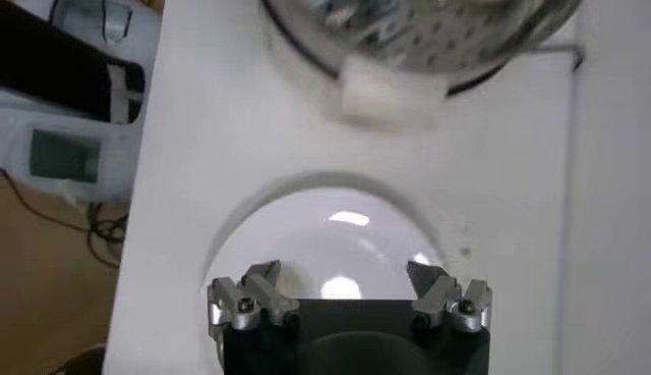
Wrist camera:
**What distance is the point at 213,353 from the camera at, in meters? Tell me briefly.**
The z-distance from the camera to the point at 213,353 is 0.399 meters.

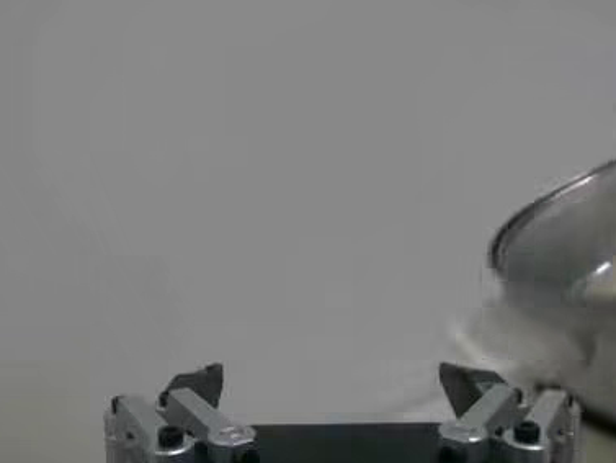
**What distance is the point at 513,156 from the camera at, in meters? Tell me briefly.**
The z-distance from the camera to the point at 513,156 is 0.605 meters.

